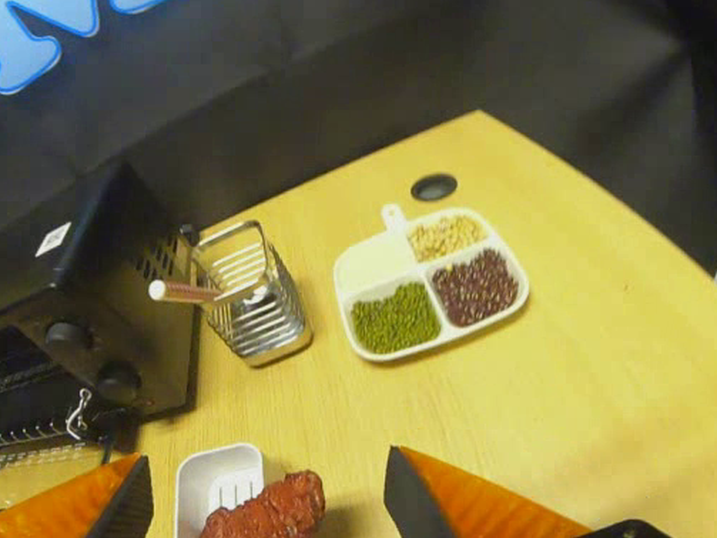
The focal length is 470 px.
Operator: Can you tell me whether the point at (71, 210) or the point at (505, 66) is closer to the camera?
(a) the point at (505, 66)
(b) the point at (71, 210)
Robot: (b)
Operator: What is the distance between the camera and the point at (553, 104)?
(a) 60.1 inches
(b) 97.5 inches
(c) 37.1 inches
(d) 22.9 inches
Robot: (d)
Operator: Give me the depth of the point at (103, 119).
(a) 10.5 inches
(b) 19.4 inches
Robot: (b)
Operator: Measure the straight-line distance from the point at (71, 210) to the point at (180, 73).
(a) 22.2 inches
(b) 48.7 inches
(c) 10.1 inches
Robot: (c)
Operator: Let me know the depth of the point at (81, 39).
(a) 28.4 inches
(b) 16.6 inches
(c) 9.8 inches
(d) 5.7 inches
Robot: (b)
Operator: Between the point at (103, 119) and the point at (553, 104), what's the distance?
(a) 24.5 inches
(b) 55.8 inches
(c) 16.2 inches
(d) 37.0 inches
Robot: (a)
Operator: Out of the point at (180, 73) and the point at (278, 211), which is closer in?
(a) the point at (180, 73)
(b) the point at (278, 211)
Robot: (a)
